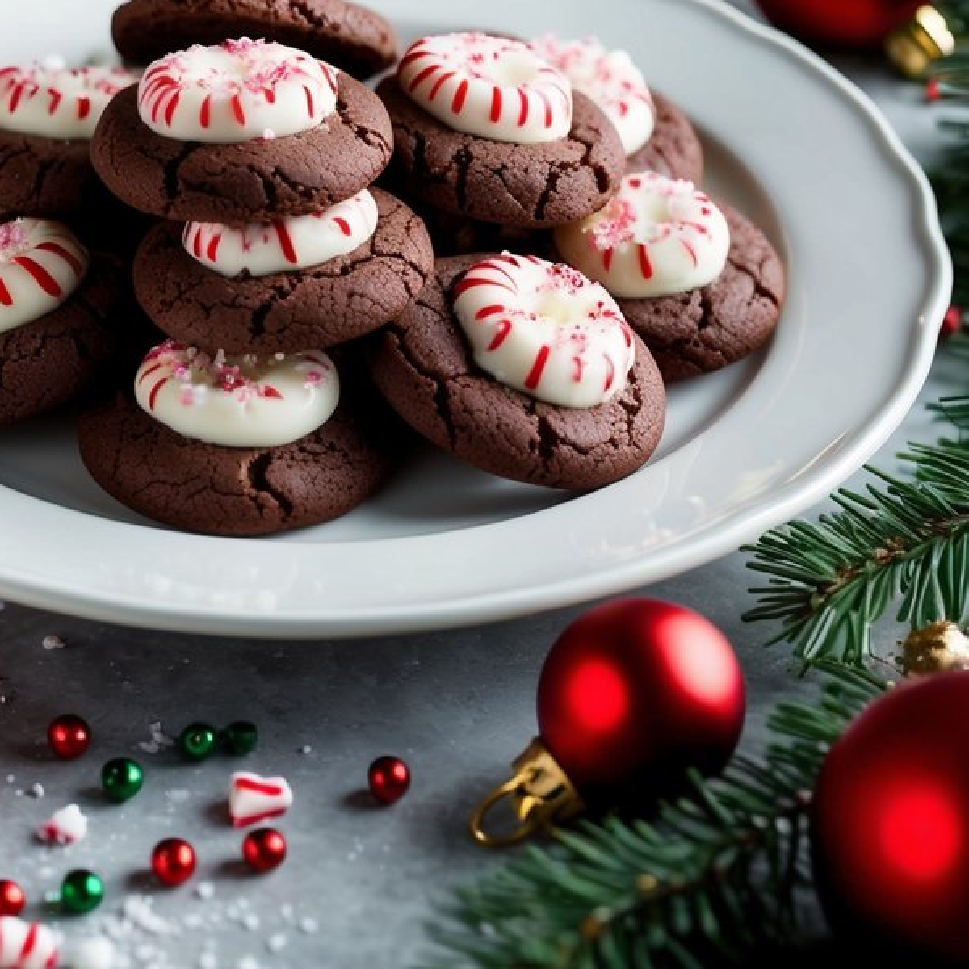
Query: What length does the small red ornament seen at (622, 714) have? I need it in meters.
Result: Around 0.059 m
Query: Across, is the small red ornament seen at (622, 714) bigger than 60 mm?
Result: No
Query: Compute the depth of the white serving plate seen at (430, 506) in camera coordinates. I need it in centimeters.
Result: Around 64.7 cm
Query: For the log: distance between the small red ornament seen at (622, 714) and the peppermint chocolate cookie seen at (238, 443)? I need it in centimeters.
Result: Around 9.7 cm
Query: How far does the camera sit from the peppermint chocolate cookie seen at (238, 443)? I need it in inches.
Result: Around 24.9 in
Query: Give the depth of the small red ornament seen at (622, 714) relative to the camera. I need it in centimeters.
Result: Around 58.5 cm
